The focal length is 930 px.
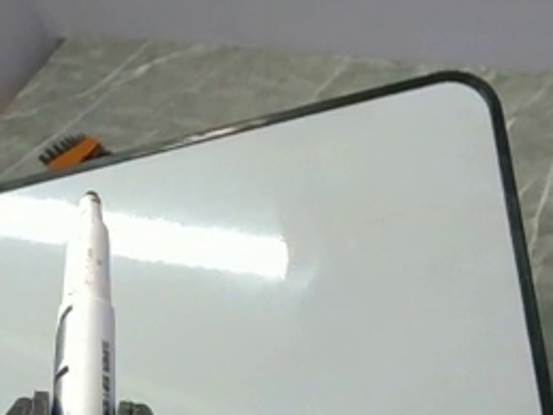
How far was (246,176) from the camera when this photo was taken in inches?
19.39

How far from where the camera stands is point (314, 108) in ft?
1.61

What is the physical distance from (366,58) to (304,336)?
409 millimetres

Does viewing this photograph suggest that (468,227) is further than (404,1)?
No

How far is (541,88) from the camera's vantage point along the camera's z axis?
736mm

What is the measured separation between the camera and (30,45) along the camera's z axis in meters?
1.02

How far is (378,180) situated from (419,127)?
3.2 centimetres

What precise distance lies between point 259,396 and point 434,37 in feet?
1.33

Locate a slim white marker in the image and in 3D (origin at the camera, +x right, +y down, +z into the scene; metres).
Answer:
[86,277], at (-0.033, 0.012, 0.158)

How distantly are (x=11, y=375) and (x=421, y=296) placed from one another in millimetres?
232

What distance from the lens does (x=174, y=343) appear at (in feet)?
1.59

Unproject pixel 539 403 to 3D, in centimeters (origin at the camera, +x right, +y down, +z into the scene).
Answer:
(11.5, 8.8, 43.1)

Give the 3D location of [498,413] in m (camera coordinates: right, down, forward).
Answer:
(0.098, 0.093, 0.431)

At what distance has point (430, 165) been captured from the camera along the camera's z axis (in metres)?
0.47

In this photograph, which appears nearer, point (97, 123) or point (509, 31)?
point (509, 31)

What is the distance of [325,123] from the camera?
486mm

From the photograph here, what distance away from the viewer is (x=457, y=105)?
46.8 centimetres
